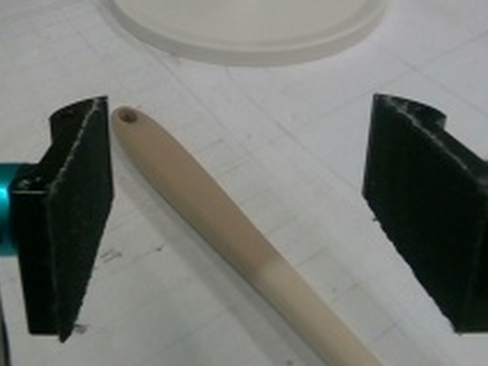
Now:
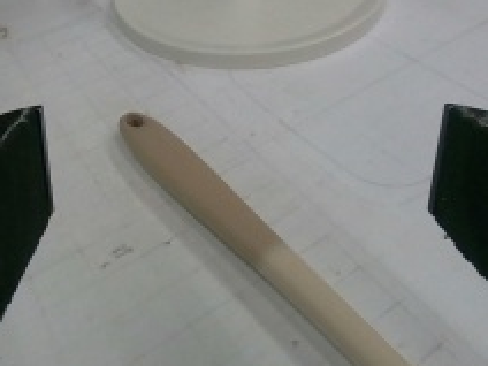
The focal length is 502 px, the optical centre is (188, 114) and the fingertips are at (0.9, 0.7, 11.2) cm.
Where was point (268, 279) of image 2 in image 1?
[263, 293]
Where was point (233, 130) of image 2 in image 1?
[229, 131]
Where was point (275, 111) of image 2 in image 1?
[272, 114]
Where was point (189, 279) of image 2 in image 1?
[181, 289]
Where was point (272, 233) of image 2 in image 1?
[268, 244]
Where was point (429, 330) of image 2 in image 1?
[426, 355]
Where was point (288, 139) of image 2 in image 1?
[286, 144]
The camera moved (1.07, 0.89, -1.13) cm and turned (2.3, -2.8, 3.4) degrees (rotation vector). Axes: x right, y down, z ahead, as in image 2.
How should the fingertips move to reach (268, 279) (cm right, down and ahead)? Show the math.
Match in image 1: (263, 293)
Lens distortion: small
Without the rotation = (263, 293) rotated by (-2.3, 2.8, -3.4) degrees = (301, 312)
Parallax in x = 301 − 268 = 33 px
Pixels from centre = 301 − 188 = 113 px
Depth = (focal length × move right − pixels from centre × move ahead) / parallax = (502 × 1.07 − 113 × (-1.13)) / 33 = (537.14 − (-127.69)) / 33 = 664.83 / 33 = 20.1 cm
Right of the camera = (x − centre x) × depth / focal length = (268 − 188) × 20.1 / 502 = 3.2 cm
Down from the camera = (y − centre y) × depth / focal length = (279 − 114) × 20.1 / 502 = 6.6 cm
From the fingertips = (right, down, depth) − fingertips = (3.2, 6.6, 20.1) − (0.9, 0.7, 11.2) = (2.3, 5.9, 8.9) cm
If I closed now, would that point be between the fingertips? no
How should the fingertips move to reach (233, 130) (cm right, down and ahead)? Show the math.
Match in image 1: (229, 131)
Lens distortion: small
Without the rotation = (229, 131) rotated by (-2.3, 2.8, -3.4) degrees = (255, 148)
Parallax in x = 255 − 233 = 22 px
Pixels from centre = 255 − 188 = 67 px
Depth = (focal length × move right − pixels from centre × move ahead) / parallax = (502 × 1.07 − 67 × (-1.13)) / 22 = (537.14 − (-75.71)) / 22 = 612.85 / 22 = 27.9 cm
Right of the camera = (x − centre x) × depth / focal length = (233 − 188) × 27.9 / 502 = 2.5 cm
Down from the camera = (y − centre y) × depth / focal length = (130 − 114) × 27.9 / 502 = 0.9 cm
From the fingertips = (right, down, depth) − fingertips = (2.5, 0.9, 27.9) − (0.9, 0.7, 11.2) = (1.6, 0.2, 16.7) cm
If I closed now, would that point be between the fingertips? no
